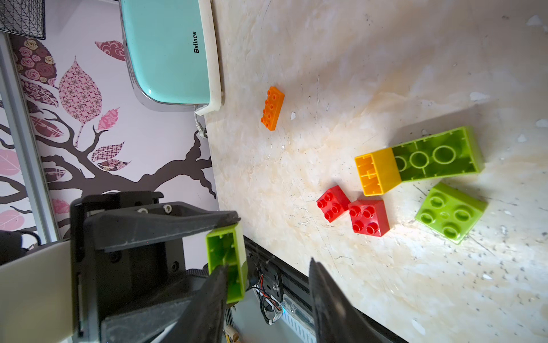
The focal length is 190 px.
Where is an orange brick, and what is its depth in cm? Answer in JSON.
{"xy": [274, 100], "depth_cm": 31.2}
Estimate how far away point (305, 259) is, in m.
0.334
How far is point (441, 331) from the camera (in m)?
0.184
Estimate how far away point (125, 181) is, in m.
0.601
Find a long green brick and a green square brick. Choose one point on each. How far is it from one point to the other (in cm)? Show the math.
Long green brick: at (225, 244), depth ≈ 10.2 cm
Green square brick: at (449, 212), depth ≈ 15.0 cm
Offset across the image ≈ 16.6 cm
Depth offset = 15.0 - 10.2 = 4.8 cm
Distance = √(offset across the image² + depth offset²) = √(16.6² + 4.8²) = 17.3 cm
